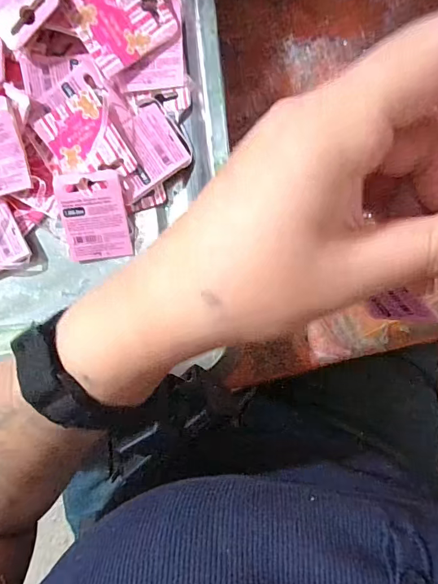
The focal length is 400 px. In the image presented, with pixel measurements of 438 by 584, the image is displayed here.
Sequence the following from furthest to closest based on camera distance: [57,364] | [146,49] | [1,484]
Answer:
[146,49] > [1,484] > [57,364]

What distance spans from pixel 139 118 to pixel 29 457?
0.228 meters

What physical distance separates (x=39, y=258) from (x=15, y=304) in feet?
0.131

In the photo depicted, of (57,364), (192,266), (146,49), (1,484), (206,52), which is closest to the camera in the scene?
(192,266)

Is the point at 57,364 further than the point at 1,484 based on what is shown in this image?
No

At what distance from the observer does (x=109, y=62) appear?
28.7cm

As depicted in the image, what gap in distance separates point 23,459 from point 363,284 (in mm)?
168

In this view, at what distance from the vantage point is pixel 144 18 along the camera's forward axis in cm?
28.6

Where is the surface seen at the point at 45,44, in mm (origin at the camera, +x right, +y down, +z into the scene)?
(-123, -174, 305)

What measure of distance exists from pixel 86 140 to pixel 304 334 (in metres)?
0.207

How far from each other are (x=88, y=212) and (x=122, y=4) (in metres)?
0.134

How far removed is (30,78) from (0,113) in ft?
0.103

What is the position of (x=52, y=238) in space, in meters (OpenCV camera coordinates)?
(-0.123, -0.038, 0.305)

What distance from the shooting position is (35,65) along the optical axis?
28.8 cm

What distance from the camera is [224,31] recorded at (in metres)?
0.306

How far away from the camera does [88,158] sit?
288mm

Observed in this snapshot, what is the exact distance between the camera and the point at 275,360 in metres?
0.304

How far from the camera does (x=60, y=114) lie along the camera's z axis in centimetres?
28.6

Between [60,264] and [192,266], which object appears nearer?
[192,266]

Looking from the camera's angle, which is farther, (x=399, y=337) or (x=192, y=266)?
(x=399, y=337)

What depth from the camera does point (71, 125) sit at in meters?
0.286

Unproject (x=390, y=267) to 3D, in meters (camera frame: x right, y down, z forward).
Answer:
(0.055, -0.007, 0.131)

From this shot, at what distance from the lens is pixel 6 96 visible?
285 millimetres
